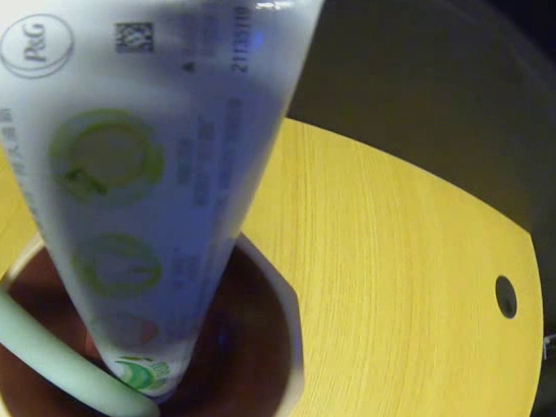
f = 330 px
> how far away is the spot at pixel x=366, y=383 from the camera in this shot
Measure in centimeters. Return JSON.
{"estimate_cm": 20.9}
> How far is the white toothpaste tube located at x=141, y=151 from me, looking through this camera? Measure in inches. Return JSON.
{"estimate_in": 1.6}
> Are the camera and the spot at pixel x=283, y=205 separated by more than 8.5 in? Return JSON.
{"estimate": true}
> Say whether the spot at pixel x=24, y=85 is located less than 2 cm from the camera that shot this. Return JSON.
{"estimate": false}
